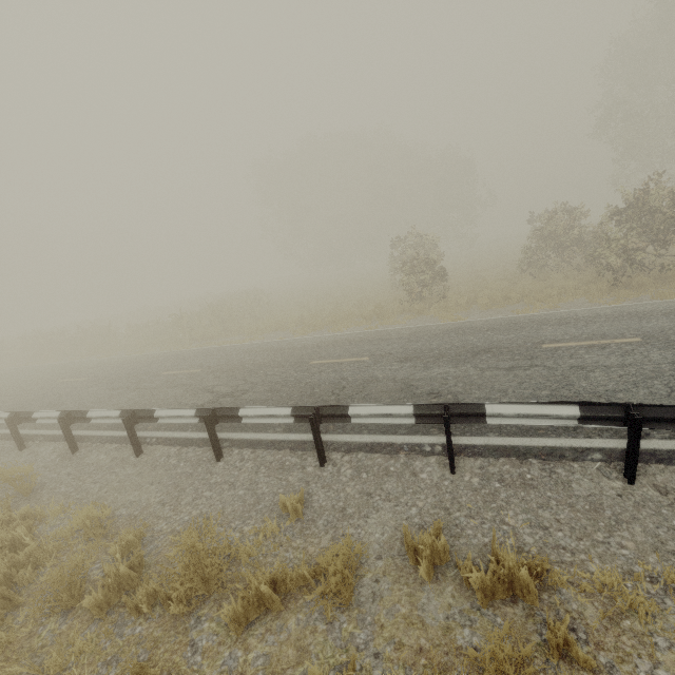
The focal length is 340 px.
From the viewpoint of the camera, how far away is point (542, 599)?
2.89 meters

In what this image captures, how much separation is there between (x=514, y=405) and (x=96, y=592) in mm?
5439

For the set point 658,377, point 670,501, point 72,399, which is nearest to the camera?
point 670,501

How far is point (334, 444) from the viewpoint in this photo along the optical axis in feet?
18.5

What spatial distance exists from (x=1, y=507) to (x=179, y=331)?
1352 cm

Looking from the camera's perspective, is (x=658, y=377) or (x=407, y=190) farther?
(x=407, y=190)

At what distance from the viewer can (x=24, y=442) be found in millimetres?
8656

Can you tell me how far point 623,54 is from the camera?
2716 cm

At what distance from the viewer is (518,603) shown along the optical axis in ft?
9.48

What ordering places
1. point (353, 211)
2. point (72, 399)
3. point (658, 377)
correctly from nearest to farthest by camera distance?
point (658, 377) → point (72, 399) → point (353, 211)

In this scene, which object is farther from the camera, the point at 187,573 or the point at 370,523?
the point at 370,523

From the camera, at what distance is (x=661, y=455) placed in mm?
4051

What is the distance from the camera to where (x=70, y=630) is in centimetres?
348

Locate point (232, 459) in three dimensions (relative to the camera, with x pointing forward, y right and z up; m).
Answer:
(6.00, -1.86, -2.16)

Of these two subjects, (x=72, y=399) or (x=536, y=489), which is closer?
(x=536, y=489)

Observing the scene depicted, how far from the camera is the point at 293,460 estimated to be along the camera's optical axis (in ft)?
18.3

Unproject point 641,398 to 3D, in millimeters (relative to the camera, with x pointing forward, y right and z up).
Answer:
(5059, 4561, -909)

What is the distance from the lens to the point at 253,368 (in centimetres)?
1029

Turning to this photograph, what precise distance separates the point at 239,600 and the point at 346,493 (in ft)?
6.05
